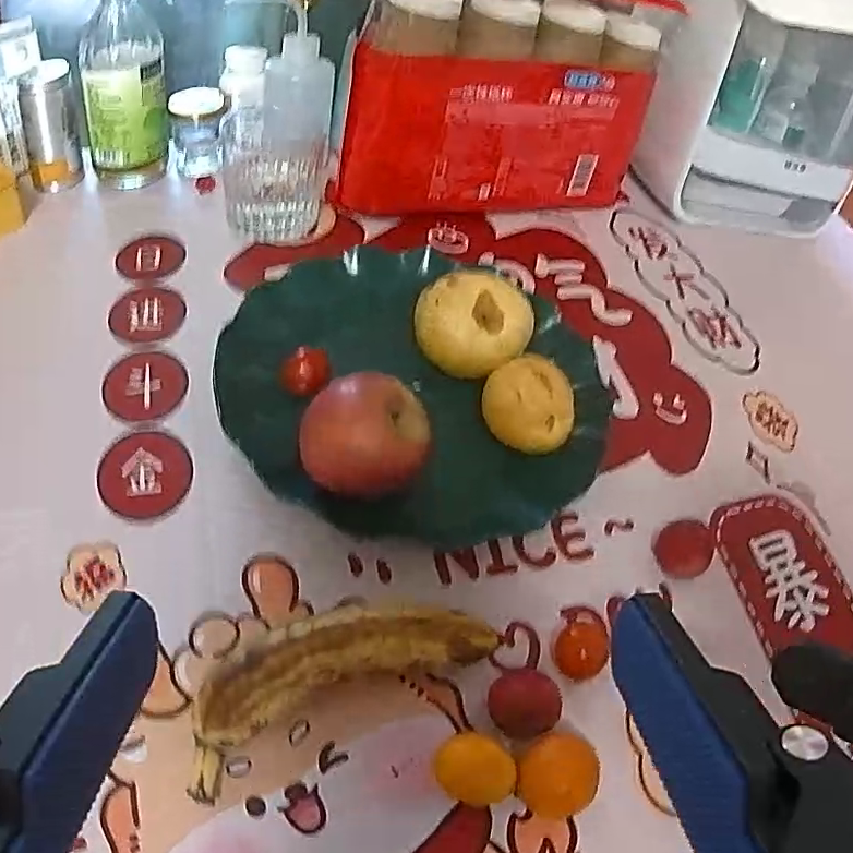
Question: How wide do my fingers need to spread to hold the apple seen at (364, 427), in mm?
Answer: 66 mm.

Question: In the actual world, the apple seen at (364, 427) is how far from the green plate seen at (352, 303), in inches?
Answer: 6.0 in.

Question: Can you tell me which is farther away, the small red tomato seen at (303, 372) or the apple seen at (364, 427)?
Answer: The small red tomato.

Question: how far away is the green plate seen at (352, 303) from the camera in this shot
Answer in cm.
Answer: 44.8 cm.

